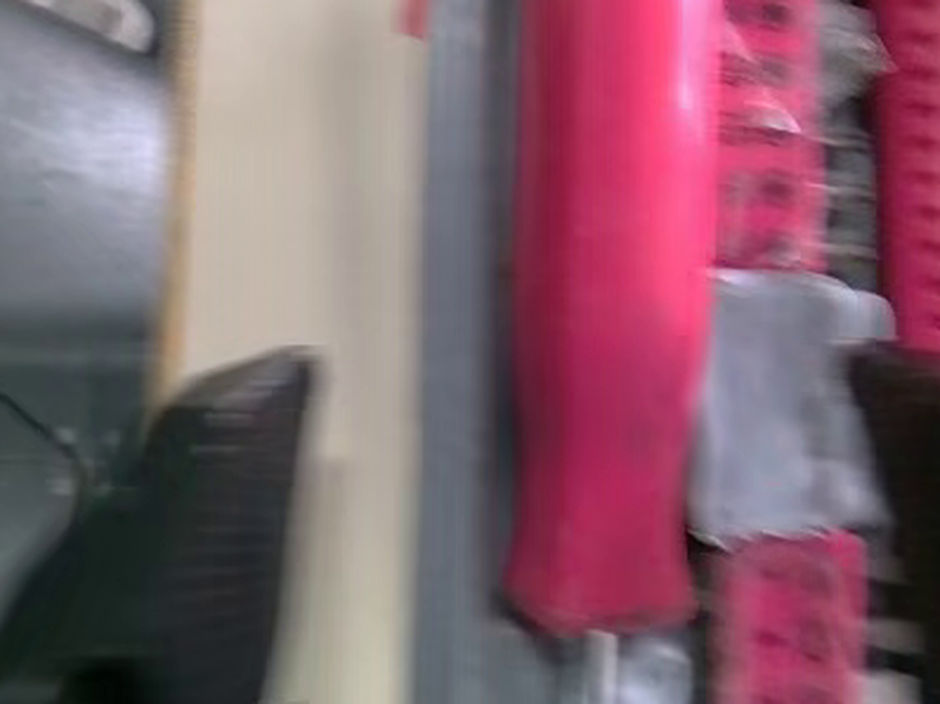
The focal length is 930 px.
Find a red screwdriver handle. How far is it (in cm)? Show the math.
Pixel: (612, 204)
Edges: (515, 220), (713, 227)
Size in pixels = sqrt((713 - 515)**2 + (227 - 220)**2) = 198 px
True size ~ 2.3 cm
Distance from the camera = focal length * true size / size in pixels = 930 * 2.3 / 198 = 10.8 cm
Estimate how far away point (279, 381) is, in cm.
9.7
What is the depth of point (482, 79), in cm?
11.9
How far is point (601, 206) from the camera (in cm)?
10.4
